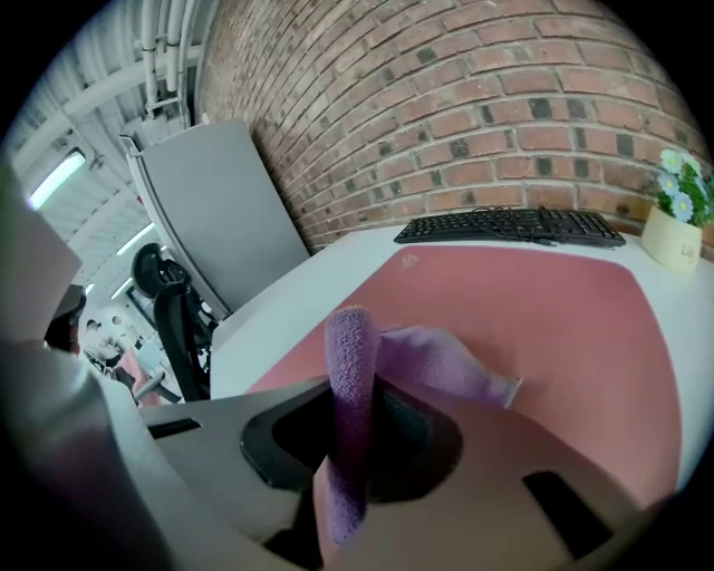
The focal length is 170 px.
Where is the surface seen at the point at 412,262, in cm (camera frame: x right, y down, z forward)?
(9.4, -4.8, 27.8)

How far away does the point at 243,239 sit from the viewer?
63.9 centimetres

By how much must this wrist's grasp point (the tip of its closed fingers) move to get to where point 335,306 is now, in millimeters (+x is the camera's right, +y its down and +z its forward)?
(-28, -29, 153)

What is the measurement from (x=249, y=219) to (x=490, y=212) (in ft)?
2.799

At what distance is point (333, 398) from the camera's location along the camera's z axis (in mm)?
85

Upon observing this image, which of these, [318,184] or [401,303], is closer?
[401,303]

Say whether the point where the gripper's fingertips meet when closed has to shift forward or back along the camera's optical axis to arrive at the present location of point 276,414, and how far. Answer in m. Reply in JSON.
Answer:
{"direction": "back", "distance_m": 0.054}

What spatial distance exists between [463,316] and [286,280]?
45.3 cm

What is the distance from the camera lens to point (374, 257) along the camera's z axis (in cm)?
36.2

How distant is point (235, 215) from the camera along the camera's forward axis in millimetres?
597

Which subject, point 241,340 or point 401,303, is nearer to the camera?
point 401,303

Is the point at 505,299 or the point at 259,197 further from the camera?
the point at 259,197

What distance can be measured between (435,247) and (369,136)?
0.371m

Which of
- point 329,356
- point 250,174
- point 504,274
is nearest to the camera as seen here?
point 329,356

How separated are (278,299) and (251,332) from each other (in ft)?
0.341

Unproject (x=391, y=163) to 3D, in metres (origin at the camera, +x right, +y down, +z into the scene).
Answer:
(0.092, -0.349, 0.393)

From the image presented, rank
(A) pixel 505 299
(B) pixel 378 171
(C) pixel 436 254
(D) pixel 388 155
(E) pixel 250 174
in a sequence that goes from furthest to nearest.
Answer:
(E) pixel 250 174
(B) pixel 378 171
(D) pixel 388 155
(C) pixel 436 254
(A) pixel 505 299

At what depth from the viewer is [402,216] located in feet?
1.583

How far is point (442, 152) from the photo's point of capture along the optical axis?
298 mm

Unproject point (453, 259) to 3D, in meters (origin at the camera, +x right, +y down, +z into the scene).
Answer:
(0.150, -0.049, 0.240)

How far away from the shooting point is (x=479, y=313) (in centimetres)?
14.7

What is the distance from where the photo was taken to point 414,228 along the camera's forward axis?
0.371 metres

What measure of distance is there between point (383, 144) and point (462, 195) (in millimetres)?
248

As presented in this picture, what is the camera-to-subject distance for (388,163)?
0.396 metres

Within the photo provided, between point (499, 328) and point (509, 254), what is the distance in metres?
0.144

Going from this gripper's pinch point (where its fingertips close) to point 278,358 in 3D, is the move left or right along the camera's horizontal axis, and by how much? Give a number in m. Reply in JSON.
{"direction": "left", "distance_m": 0.100}

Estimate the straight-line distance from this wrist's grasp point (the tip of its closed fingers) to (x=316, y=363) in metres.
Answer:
0.087
